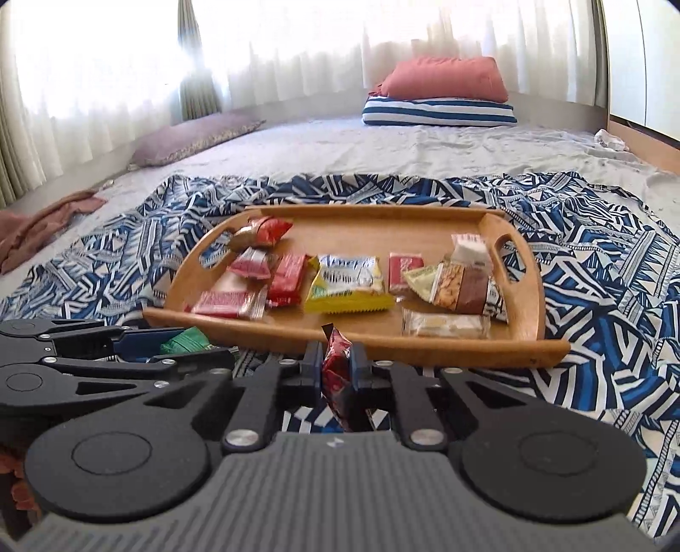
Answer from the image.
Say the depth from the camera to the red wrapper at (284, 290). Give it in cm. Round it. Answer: 29 cm
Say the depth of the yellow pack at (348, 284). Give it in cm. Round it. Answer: 28 cm
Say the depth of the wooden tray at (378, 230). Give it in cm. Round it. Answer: 40 cm
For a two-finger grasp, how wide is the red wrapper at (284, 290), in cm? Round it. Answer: 3 cm
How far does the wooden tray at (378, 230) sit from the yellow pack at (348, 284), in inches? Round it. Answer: 5 in
